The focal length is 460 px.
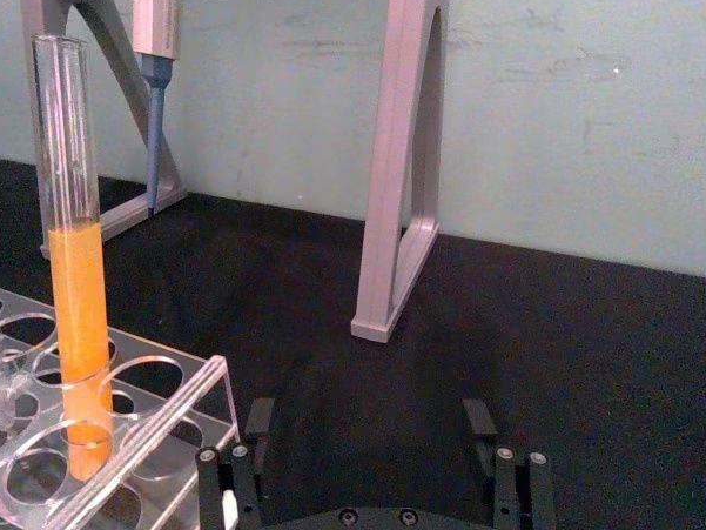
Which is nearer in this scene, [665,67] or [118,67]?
[665,67]

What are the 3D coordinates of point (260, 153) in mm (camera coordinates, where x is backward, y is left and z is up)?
(-476, 96, 115)

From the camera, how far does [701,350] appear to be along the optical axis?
30.0cm

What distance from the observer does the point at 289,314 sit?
0.327 meters

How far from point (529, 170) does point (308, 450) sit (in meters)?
0.293

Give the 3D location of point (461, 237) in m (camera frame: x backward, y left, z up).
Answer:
(-0.433, -0.100, 0.025)

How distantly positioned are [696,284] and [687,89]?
0.491 feet

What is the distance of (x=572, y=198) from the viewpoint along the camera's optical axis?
0.391 m

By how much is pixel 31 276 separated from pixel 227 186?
0.212 metres

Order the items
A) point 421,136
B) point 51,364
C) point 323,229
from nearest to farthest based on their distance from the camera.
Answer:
point 51,364 < point 421,136 < point 323,229

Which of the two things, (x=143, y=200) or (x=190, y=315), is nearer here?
(x=190, y=315)

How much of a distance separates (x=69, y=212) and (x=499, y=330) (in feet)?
0.851

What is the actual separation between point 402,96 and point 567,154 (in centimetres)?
19.1

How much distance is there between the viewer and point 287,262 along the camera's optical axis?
1.278 feet

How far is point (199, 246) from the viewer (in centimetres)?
41.2

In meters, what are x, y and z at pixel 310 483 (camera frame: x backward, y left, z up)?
(-0.217, 0.020, -0.104)

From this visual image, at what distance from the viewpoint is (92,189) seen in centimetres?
18.2

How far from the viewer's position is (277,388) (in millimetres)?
267

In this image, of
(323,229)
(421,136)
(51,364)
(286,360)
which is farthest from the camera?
(323,229)

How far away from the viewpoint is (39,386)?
0.177 m

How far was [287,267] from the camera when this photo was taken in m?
0.382

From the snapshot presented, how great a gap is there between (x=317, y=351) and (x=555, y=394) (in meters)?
0.143

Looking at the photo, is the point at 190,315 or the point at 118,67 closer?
the point at 190,315
